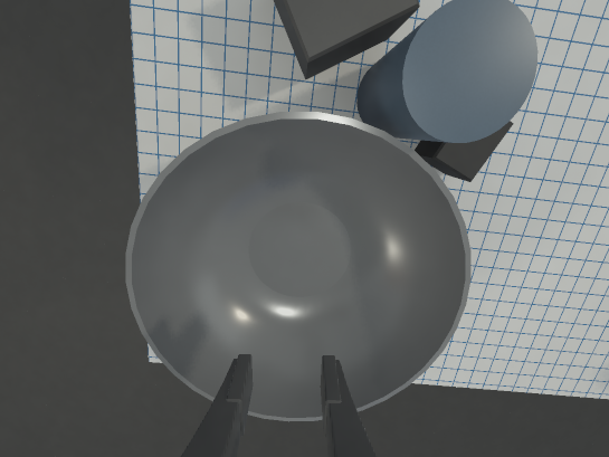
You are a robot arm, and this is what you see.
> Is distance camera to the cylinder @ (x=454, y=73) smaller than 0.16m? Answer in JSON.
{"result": true}
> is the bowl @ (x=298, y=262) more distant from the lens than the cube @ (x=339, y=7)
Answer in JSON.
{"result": true}
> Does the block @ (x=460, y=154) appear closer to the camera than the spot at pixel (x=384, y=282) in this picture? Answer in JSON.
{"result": true}
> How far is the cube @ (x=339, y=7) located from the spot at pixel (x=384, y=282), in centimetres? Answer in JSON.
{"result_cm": 16}
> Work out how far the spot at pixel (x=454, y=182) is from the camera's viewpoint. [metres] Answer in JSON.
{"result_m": 0.21}
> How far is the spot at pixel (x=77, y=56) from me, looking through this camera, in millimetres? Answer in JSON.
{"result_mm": 1006}
